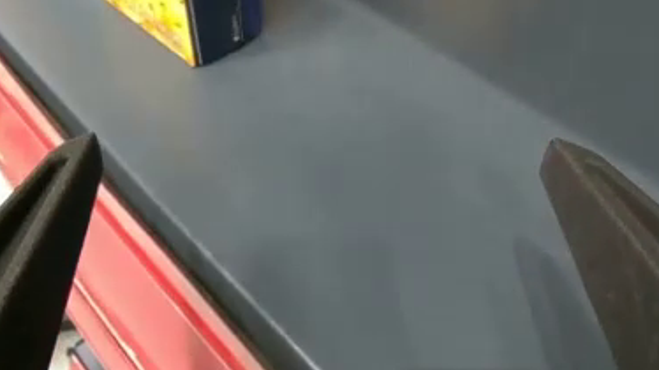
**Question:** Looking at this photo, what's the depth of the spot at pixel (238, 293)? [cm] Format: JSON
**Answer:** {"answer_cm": 17.8}

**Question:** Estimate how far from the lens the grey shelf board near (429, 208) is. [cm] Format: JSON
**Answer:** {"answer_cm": 20.2}

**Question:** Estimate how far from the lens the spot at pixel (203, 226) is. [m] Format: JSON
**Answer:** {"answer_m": 0.190}

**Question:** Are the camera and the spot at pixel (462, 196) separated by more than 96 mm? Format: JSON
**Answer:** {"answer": true}

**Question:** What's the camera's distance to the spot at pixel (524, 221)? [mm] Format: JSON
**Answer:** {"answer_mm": 201}

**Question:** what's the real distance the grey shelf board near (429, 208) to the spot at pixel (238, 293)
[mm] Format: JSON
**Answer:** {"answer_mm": 71}

